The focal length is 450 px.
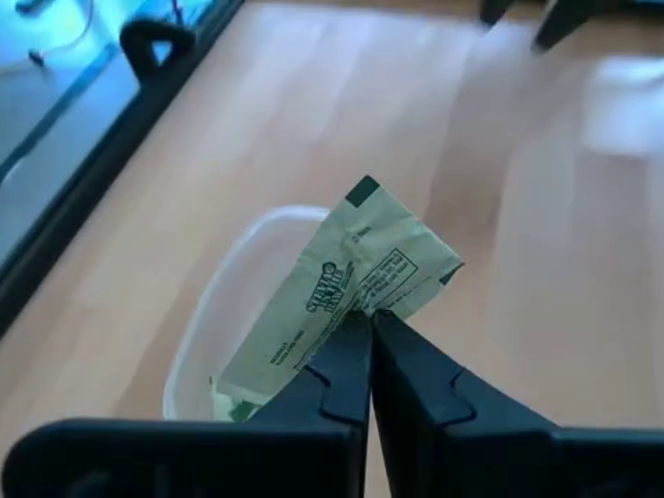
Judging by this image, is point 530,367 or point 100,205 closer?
point 530,367

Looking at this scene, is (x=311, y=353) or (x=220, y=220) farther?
(x=220, y=220)

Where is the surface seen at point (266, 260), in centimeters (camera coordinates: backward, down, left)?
(-28.8, 0.8, 4.3)

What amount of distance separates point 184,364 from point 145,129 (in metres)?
0.22

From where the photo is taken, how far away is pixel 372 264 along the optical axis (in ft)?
0.34

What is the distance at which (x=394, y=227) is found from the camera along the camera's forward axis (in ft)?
0.34

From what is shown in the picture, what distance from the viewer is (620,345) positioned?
25.4 centimetres

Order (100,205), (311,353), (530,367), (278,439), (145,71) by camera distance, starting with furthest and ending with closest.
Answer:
(145,71), (100,205), (530,367), (311,353), (278,439)

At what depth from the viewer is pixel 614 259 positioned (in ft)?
0.93

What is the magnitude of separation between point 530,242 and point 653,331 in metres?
0.08

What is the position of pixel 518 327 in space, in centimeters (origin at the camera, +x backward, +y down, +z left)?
(-26.3, 4.5, -10.7)

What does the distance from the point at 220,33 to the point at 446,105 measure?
23.4 centimetres

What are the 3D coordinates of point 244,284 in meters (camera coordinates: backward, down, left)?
(-0.280, 0.022, 0.056)

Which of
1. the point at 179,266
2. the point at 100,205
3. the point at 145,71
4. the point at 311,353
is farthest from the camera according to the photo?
the point at 145,71

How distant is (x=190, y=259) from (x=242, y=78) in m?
0.19

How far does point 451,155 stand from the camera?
0.34 metres

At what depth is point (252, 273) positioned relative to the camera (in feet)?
0.93

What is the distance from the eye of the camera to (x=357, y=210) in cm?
10.4

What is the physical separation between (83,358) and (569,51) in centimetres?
44.3

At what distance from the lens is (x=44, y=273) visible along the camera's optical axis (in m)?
0.30

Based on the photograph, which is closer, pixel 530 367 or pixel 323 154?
pixel 530 367

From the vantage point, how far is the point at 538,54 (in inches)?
15.41

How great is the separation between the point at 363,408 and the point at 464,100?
353 millimetres
